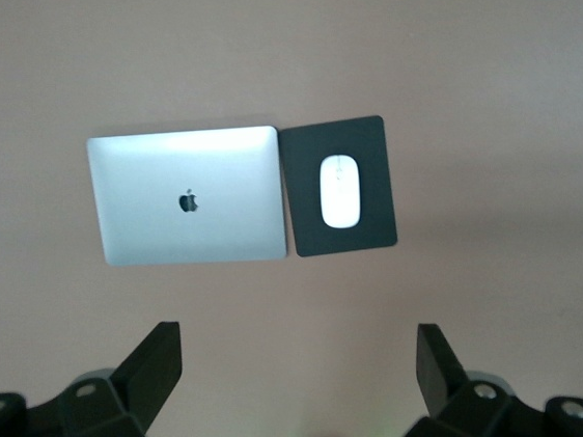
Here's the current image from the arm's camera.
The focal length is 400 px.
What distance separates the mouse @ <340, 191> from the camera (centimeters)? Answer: 61.7 centimeters
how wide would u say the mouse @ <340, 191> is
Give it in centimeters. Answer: 6.0 centimeters
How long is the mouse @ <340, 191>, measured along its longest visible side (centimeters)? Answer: 11.3 centimeters
